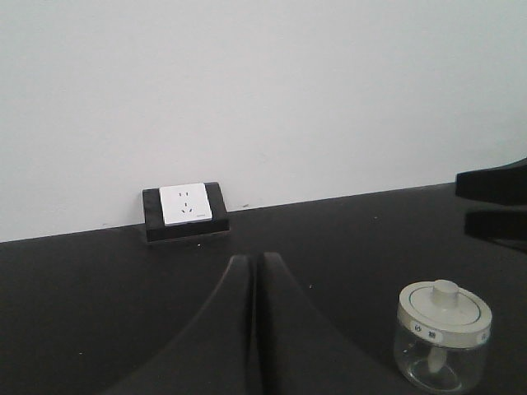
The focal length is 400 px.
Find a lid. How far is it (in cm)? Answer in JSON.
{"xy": [440, 312], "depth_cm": 37.6}
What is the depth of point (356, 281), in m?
0.58
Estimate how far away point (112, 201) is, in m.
0.77
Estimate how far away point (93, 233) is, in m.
0.76
